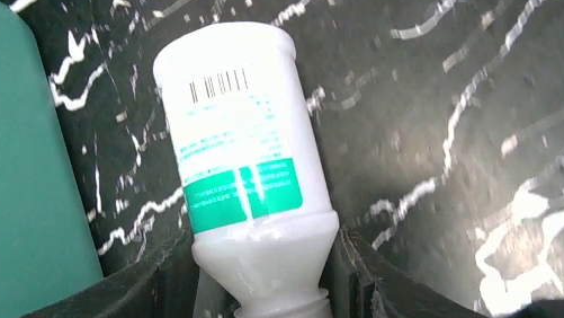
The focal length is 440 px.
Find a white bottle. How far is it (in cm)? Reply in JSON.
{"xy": [262, 217], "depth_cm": 11.7}
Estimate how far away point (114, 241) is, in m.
0.179
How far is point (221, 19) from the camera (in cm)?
17.0
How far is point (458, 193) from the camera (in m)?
0.145
